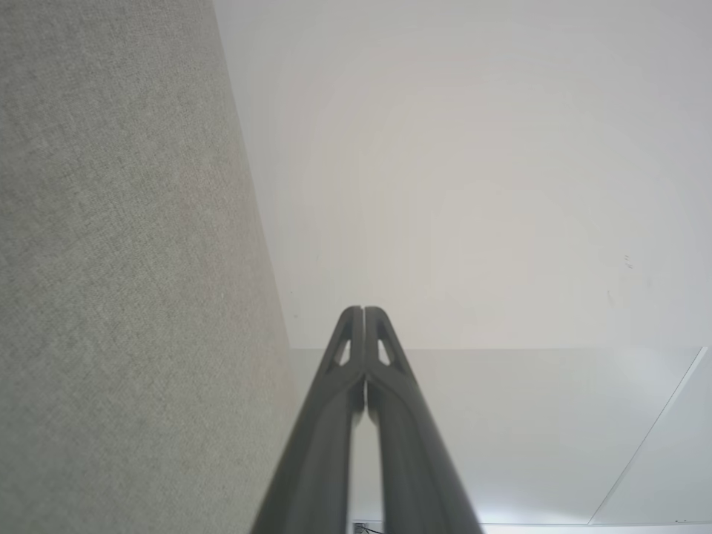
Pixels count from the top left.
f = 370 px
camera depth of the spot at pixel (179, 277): 22.8cm
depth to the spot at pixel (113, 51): 17.5cm
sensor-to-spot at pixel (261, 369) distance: 38.7cm
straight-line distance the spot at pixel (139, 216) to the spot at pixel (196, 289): 7.1cm
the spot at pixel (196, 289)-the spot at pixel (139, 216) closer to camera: the spot at pixel (139, 216)
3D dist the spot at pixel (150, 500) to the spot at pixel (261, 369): 18.3cm
